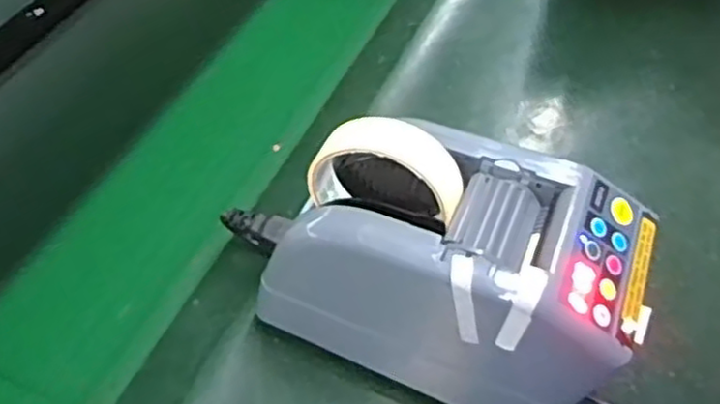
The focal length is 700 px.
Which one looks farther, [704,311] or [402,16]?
[402,16]

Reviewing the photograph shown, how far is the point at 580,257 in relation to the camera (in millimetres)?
368

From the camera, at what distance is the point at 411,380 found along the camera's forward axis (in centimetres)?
44.0

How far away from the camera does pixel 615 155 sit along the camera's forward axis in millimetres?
607

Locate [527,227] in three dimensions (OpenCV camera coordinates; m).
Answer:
(0.094, 0.014, 0.394)

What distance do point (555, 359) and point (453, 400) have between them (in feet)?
0.292

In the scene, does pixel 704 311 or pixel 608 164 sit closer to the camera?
pixel 704 311

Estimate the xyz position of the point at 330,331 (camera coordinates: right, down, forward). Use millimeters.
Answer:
(-19, 82, 438)

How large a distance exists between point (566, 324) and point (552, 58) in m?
0.407

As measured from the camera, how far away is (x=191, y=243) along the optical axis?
0.523 meters

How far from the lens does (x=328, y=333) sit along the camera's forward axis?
1.445 feet

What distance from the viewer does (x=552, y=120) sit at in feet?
2.077

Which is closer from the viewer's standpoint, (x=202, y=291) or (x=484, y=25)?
(x=202, y=291)

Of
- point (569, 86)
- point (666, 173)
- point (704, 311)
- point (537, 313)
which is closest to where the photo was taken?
point (537, 313)

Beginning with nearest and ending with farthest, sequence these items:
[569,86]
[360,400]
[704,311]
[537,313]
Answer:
1. [537,313]
2. [360,400]
3. [704,311]
4. [569,86]

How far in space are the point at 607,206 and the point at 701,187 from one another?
0.250 meters

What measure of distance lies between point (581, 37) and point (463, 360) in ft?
1.454

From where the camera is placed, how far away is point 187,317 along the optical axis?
48.1cm

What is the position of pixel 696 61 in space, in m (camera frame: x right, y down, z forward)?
(0.331, -0.139, 0.702)

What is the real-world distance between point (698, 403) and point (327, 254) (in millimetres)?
275

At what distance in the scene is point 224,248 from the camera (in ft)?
1.705

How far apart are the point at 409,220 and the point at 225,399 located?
0.592ft

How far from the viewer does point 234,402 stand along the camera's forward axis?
0.450 metres
